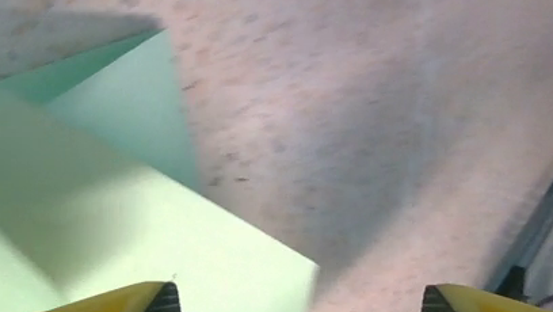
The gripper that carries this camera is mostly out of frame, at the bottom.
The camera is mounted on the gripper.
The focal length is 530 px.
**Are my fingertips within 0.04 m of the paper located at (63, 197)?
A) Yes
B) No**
B) No

